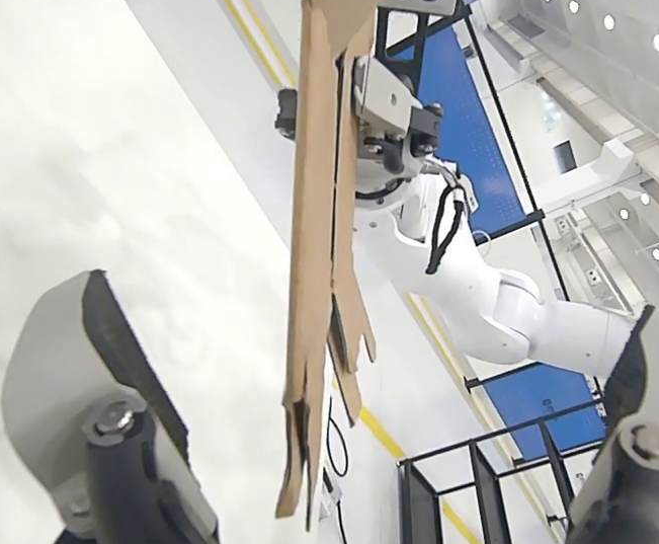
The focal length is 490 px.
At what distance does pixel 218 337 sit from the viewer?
0.531 metres

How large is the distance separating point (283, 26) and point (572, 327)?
274.4 centimetres

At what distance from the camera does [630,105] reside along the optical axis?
216.64 inches

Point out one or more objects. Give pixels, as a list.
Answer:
- carton (317, 228)

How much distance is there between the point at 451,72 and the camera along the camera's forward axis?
285.6 centimetres

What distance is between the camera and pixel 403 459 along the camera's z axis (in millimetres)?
2399

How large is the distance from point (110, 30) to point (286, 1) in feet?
8.300

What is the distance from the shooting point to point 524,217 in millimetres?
3267

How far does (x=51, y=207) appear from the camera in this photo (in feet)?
1.302

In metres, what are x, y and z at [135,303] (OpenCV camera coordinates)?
(-0.167, 0.027, 0.440)

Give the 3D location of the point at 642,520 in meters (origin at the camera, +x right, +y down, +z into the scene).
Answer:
(0.045, 0.036, 0.062)

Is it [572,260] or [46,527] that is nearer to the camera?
[46,527]

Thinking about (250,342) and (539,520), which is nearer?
(250,342)

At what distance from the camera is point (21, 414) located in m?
0.087

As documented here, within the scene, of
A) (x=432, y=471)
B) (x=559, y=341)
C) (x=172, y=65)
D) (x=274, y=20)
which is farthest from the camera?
(x=274, y=20)

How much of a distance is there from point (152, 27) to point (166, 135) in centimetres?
163.3

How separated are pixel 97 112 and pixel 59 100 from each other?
44 millimetres

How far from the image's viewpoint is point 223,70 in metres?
2.402
